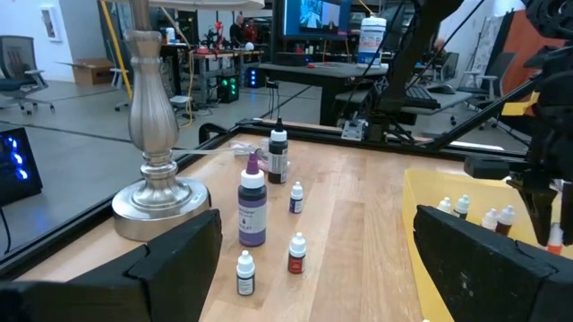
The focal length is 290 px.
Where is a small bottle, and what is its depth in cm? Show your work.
Pixel: (245, 263)
Edges: (245, 250), (245, 295)
Apparent size = 295 - 250 = 45 px
True size ≈ 4.7 cm
Depth = focal length * true size / apparent size = 290 * 4.7 / 45 = 30.3 cm
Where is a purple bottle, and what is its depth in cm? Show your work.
Pixel: (252, 188)
Edges: (252, 153), (252, 246)
Apparent size = 246 - 153 = 93 px
True size ≈ 11.5 cm
Depth = focal length * true size / apparent size = 290 * 11.5 / 93 = 35.9 cm
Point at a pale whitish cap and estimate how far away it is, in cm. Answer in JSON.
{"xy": [556, 233], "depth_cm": 32.1}
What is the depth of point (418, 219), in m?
0.101
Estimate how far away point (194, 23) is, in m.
4.154
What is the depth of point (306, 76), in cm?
117.2
